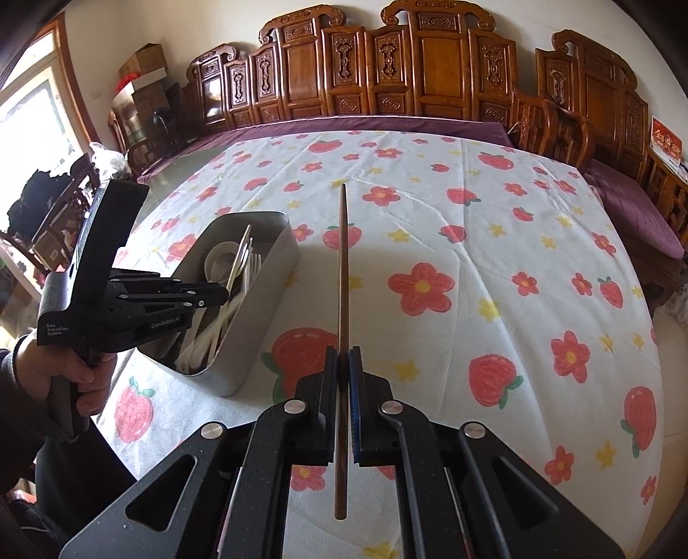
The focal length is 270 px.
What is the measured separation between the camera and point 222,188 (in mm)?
504

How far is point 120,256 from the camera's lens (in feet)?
1.420

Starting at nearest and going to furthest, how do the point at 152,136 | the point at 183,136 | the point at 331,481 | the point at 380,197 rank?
the point at 331,481
the point at 380,197
the point at 152,136
the point at 183,136

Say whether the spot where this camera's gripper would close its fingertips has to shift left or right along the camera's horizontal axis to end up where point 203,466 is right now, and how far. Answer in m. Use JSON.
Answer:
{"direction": "left", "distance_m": 0.037}

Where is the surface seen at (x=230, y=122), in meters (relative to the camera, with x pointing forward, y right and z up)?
(1.352, -0.722, 1.083)

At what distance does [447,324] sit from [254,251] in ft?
0.831

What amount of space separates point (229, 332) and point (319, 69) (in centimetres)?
139.9

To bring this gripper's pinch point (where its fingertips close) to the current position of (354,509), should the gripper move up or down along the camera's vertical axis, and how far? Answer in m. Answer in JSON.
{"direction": "down", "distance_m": 0.127}

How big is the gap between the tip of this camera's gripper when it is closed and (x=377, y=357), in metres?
0.105

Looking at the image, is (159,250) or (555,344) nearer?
(555,344)

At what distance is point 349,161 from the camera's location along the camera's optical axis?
1.556 feet

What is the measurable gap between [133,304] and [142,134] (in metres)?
1.972

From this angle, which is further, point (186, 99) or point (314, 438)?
point (186, 99)

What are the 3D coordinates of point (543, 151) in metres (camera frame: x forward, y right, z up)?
(0.487, 0.543, 0.377)

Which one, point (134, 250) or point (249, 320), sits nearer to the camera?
point (249, 320)

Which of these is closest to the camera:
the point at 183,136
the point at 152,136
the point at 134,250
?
the point at 134,250

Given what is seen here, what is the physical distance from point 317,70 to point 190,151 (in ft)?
2.891

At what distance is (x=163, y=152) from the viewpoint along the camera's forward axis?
134.8 cm

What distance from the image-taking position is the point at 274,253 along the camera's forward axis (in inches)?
10.26

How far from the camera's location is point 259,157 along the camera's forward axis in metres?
0.583

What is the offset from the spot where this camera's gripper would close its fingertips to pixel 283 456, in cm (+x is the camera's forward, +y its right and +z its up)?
(-7.0, -1.7, -0.8)

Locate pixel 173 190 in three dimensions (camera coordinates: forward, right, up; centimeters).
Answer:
(59.0, -46.9, 27.7)

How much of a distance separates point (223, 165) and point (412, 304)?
63.3 centimetres

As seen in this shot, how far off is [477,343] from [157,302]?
0.267 meters

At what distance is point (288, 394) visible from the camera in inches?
8.50

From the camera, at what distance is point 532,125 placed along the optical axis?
0.550 m

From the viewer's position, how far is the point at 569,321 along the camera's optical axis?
0.206 metres
